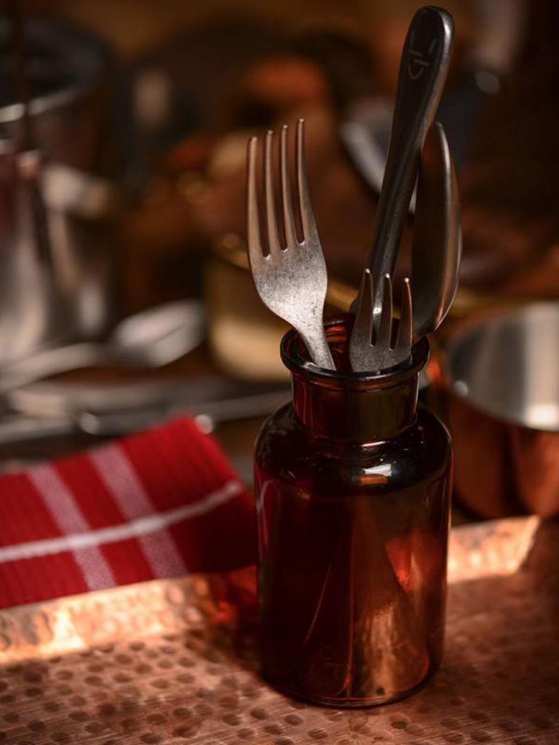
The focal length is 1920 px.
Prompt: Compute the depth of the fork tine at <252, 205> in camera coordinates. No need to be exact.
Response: Roughly 25 inches

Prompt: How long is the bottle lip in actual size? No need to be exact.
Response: Roughly 2 inches

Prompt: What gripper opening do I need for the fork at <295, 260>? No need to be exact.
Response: Roughly 1 inch

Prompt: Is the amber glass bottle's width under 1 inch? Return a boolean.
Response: False

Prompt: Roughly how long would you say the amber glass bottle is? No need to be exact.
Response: Roughly 5 inches

